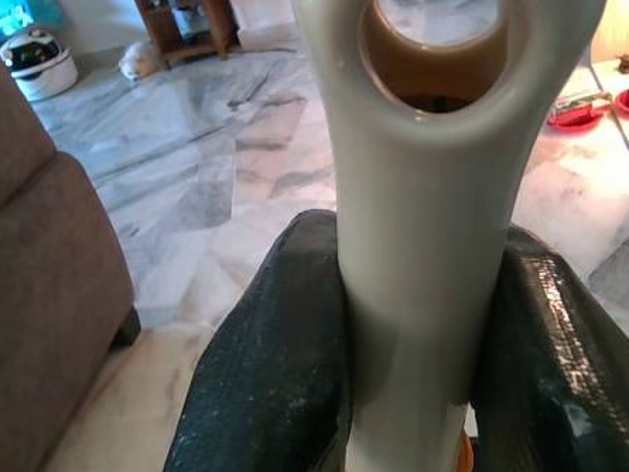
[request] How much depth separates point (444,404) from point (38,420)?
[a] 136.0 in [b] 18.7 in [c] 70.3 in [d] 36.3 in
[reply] [d] 36.3 in
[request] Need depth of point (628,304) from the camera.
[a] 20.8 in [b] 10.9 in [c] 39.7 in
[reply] [c] 39.7 in
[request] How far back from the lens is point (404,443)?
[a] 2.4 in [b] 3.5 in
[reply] [b] 3.5 in
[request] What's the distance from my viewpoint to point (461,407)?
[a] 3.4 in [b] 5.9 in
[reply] [a] 3.4 in
